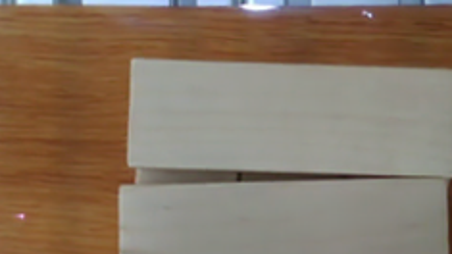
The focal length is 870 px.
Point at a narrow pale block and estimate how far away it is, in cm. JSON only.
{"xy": [262, 118], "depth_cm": 19.8}
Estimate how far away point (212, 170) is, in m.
0.201
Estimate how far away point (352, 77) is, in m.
0.198
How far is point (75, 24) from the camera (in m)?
0.297
